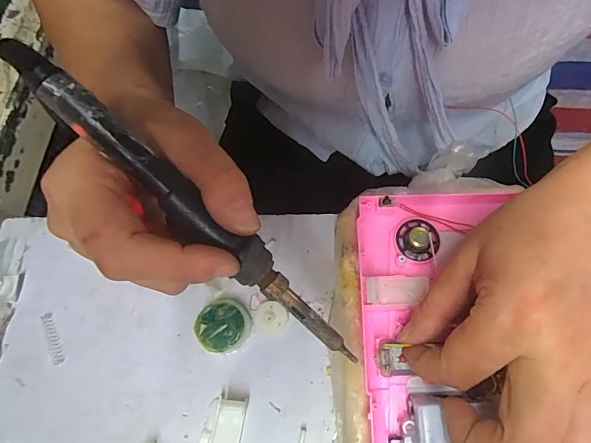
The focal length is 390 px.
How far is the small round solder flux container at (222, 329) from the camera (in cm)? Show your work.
Edges: (193, 325), (251, 325)
True size ≈ 3.9 cm
Size in the image = 251 − 193 = 58 px
Depth = focal length × true size / size in the image = 390 × 3.9 / 58 = 26.2 cm
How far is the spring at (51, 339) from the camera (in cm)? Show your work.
Edges: (46, 312), (59, 365)
True size ≈ 3.7 cm
Size in the image = √((59 − 46)² + (365 − 312)²) = 55 px
Depth = focal length × true size / size in the image = 390 × 3.7 / 55 = 26.2 cm
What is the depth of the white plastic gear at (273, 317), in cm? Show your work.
Edges: (252, 317), (289, 317)
True size ≈ 2.5 cm
Size in the image = 289 − 252 = 37 px
Depth = focal length × true size / size in the image = 390 × 2.5 / 37 = 26.4 cm
